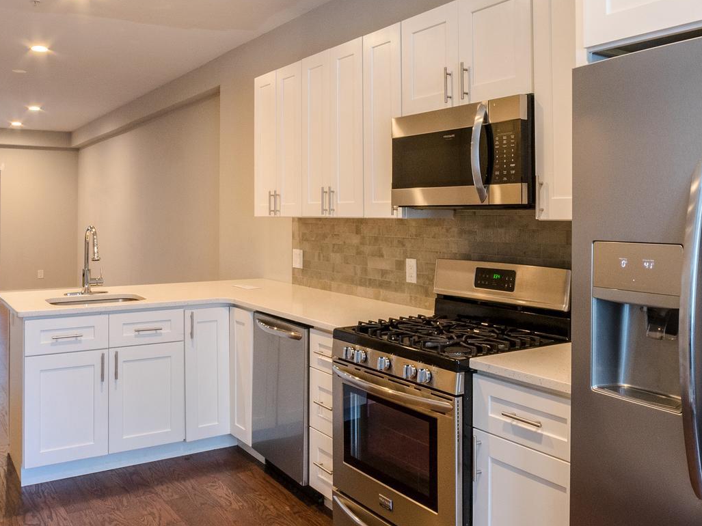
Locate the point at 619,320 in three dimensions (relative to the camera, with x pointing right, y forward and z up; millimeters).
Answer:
(670, 1755, -141)

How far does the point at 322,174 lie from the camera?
11.7 feet

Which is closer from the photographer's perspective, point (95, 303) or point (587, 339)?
point (587, 339)

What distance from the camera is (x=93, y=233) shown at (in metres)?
4.15

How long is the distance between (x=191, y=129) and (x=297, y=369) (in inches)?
157

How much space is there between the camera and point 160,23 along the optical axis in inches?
178

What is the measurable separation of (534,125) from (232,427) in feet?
8.29

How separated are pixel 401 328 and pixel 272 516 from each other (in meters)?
1.12

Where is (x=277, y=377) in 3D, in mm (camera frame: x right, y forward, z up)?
(-374, 3466, -566)

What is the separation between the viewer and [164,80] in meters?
6.41

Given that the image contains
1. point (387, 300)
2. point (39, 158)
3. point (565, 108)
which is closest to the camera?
point (565, 108)

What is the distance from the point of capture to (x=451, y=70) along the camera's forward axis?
271 centimetres

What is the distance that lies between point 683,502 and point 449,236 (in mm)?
1814

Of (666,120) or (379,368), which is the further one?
(379,368)

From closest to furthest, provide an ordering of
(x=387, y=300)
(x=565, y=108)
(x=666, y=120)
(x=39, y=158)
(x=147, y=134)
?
(x=666, y=120) → (x=565, y=108) → (x=387, y=300) → (x=147, y=134) → (x=39, y=158)

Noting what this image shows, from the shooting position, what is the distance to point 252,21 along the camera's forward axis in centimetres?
448

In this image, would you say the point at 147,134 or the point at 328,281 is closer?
the point at 328,281

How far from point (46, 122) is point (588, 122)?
30.5ft

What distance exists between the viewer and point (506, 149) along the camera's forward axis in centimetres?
240

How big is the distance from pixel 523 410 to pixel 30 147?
10263 millimetres

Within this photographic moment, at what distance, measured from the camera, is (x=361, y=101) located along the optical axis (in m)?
3.24

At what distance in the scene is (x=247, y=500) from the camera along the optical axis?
3.35 m

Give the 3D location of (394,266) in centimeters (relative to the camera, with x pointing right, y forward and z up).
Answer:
(23, 363, -1)
